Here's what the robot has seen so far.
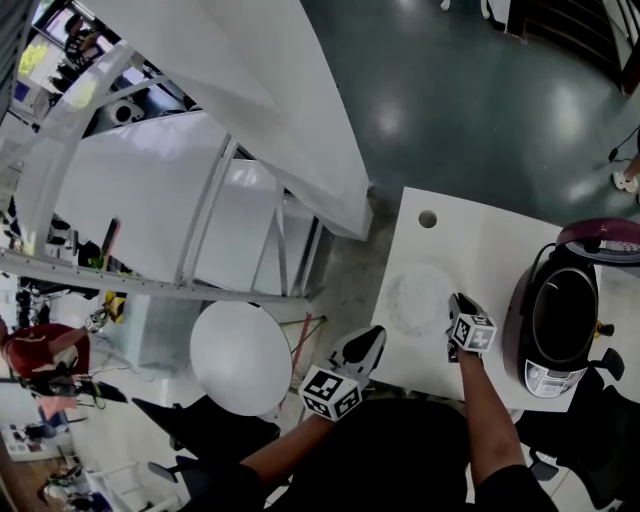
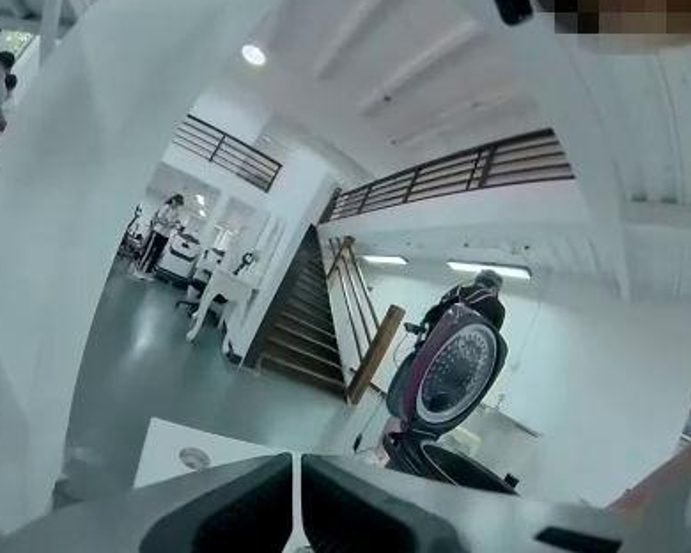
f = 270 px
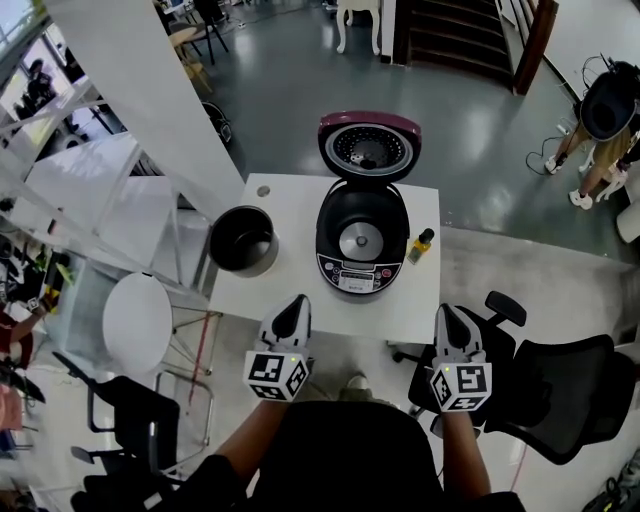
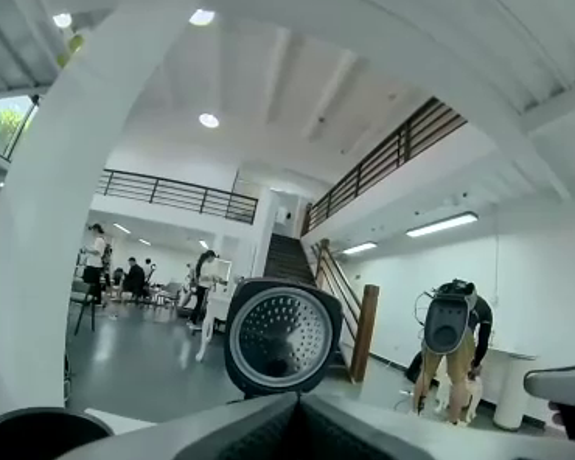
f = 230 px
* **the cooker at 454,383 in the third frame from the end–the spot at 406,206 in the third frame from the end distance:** 12.4 ft.
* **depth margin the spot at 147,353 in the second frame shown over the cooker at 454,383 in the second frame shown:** 3.6 ft.
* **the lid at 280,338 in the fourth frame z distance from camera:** 1.6 ft.
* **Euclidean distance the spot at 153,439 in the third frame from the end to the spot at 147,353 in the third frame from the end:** 5.9 ft.
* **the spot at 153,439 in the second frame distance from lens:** 1.1 ft.
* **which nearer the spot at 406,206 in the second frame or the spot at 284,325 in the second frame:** The spot at 284,325 in the second frame.
